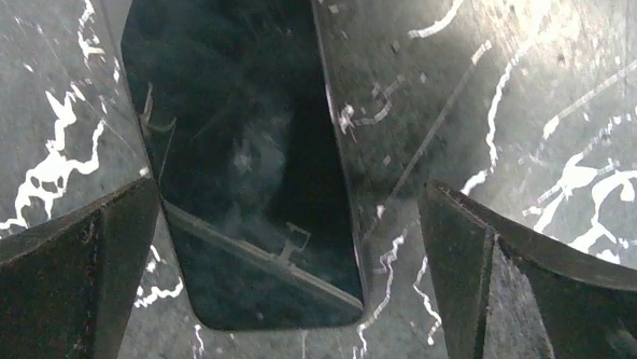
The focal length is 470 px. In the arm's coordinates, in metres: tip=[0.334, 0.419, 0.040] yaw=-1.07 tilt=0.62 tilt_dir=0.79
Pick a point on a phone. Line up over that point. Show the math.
Phone: pixel (236, 141)
Where the gripper would land: (296, 173)
Error right in the picture ~ -0.021 m
Error up in the picture ~ 0.010 m
Picture right, in the arm's axes = (cos(yaw), sin(yaw)) = (cos(-1.07), sin(-1.07)) = (0.480, -0.877)
Picture up, in the arm's axes = (-sin(yaw), cos(yaw)) = (0.877, 0.480)
Move = error right * picture right + error up * picture up = -0.021 * (0.480, -0.877) + 0.010 * (0.877, 0.480) = (-0.001, 0.023) m
New position = tip + move = (0.334, 0.419) + (-0.001, 0.023) = (0.333, 0.442) m
Distance to move = sqrt((-0.001)**2 + 0.023**2) = 0.023 m
Lined up before the move (within 0.02 m)? 0.023 >= 0.02, so no
